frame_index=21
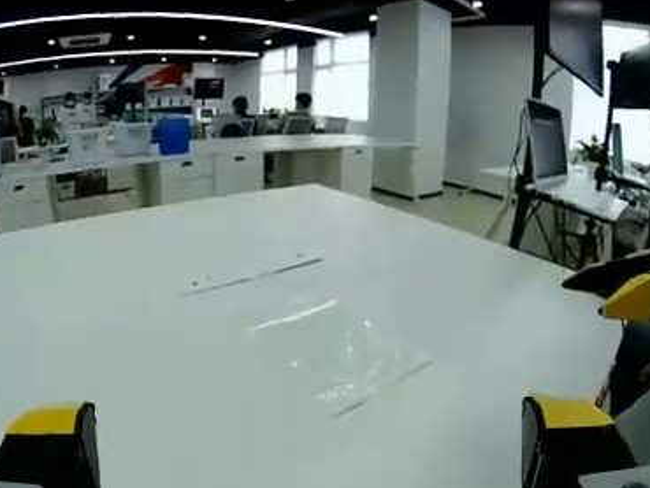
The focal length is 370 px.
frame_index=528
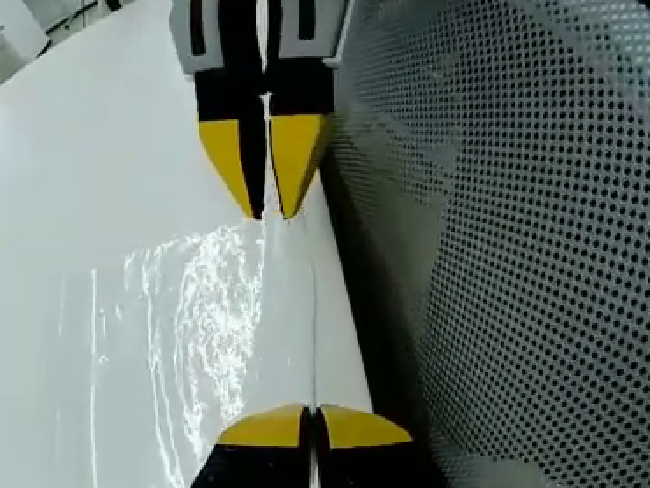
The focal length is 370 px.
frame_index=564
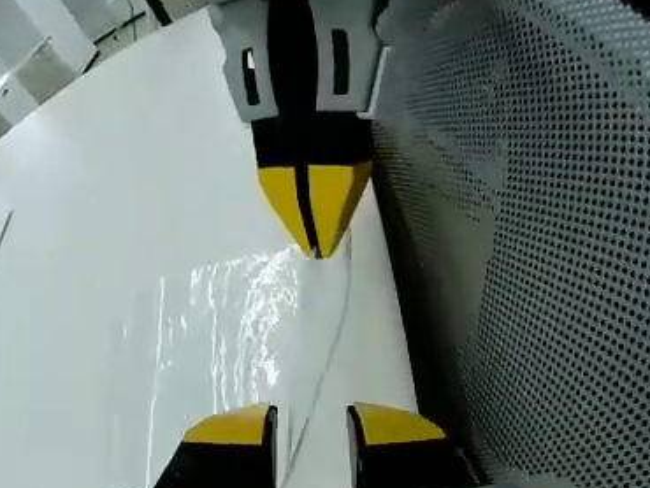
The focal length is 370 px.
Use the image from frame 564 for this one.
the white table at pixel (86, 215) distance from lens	37.1 centimeters.
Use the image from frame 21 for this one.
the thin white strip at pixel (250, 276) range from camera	68.4 centimeters.
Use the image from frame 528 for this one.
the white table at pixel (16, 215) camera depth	31.0 centimeters.
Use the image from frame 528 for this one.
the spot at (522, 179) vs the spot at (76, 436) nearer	The spot at (522, 179).
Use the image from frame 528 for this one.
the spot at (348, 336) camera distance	19.2 centimeters.
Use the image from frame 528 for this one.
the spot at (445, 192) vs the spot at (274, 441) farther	The spot at (445, 192).
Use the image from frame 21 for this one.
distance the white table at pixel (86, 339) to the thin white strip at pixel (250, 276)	32.4 centimeters.
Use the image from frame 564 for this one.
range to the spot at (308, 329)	22.5 centimeters.
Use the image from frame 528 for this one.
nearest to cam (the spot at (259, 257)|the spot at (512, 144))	The spot at (512, 144).
